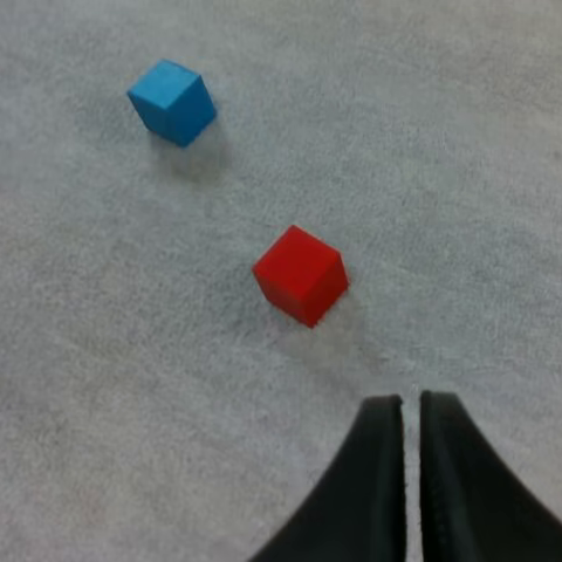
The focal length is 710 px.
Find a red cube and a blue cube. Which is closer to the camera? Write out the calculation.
Red cube: pixel (301, 275), depth ≈ 42.1 cm
Blue cube: pixel (171, 102), depth ≈ 51.2 cm
Compare the depths: 42.1 < 51.2
Closer to the camera: red cube
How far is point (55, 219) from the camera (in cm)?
52.1
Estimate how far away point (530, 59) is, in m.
0.548
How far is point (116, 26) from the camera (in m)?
0.635
